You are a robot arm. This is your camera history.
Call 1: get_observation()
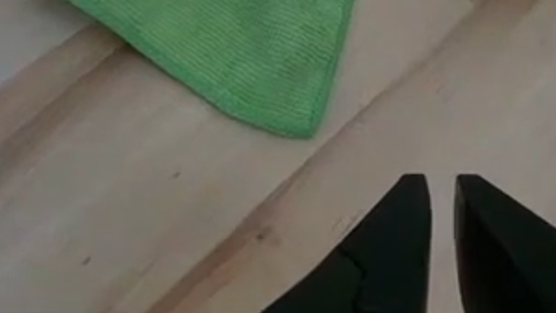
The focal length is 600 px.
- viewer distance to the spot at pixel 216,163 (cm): 25
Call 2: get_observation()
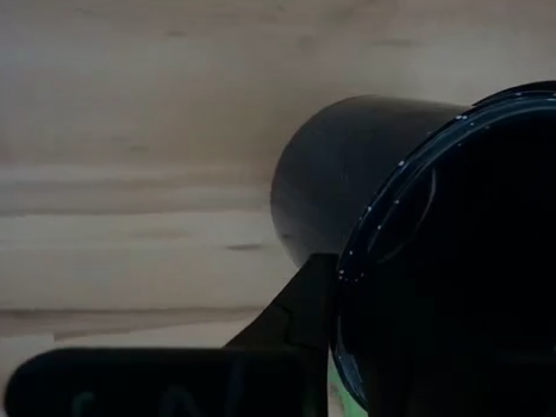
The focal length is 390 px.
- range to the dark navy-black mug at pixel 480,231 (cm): 16
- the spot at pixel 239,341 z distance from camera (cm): 6
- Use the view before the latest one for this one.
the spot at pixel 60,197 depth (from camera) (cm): 24
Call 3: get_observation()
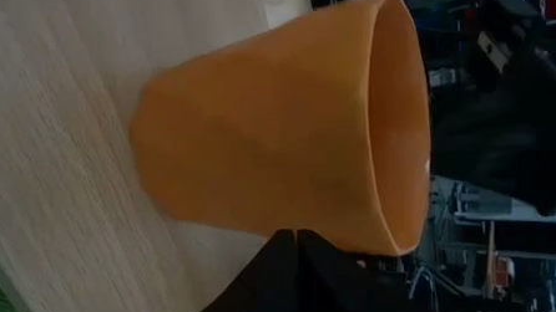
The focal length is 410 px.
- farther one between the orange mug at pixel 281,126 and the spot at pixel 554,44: spot at pixel 554,44
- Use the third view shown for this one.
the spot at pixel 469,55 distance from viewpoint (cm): 24
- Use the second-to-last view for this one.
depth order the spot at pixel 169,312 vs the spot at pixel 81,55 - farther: spot at pixel 169,312
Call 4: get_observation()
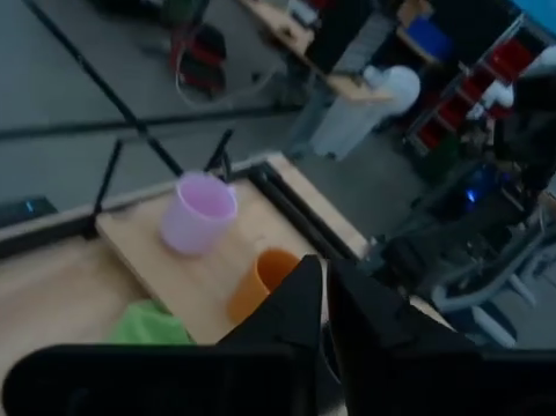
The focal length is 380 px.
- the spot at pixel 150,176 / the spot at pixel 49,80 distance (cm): 69
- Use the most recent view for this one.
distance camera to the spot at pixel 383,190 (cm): 304
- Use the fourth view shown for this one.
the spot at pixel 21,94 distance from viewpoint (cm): 173
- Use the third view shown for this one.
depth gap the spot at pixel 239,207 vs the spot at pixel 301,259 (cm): 7
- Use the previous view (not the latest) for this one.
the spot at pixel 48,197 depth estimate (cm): 14
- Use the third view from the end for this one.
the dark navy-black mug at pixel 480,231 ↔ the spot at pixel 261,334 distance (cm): 13
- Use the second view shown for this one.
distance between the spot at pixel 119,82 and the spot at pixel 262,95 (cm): 7
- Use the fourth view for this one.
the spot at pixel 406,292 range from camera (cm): 71
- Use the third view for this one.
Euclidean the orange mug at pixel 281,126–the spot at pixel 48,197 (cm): 9
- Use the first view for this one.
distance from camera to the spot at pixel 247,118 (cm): 25
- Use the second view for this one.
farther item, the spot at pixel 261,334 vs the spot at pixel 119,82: spot at pixel 119,82
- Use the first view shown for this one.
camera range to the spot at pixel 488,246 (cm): 8
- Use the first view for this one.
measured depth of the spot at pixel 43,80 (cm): 24
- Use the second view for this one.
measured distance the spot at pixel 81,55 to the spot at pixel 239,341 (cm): 18
